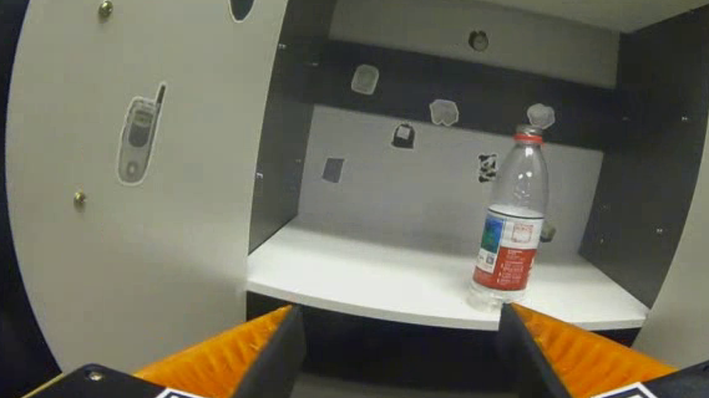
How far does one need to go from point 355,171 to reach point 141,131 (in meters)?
0.467

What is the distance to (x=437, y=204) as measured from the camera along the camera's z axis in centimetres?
64.1

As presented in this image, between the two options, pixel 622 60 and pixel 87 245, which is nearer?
pixel 87 245

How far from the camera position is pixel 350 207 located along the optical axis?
663 mm

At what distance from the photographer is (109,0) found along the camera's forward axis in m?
0.134

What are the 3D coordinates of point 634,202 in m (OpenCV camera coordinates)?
(0.393, 0.026, 0.468)

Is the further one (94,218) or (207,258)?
(207,258)

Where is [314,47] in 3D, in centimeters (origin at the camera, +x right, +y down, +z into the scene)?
(-6.3, -24.7, 53.9)

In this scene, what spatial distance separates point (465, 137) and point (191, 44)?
48.3cm

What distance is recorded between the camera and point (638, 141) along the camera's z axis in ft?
1.542

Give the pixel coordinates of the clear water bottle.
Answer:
(512, 220)

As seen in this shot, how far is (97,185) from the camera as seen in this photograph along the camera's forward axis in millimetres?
171

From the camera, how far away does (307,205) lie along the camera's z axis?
2.206 ft

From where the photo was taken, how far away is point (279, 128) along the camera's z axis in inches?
18.95

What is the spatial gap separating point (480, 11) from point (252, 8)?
44.0 cm

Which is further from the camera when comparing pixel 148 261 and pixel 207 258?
pixel 207 258

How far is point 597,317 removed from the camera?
15.02 inches

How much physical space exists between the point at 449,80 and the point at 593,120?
26.2 cm
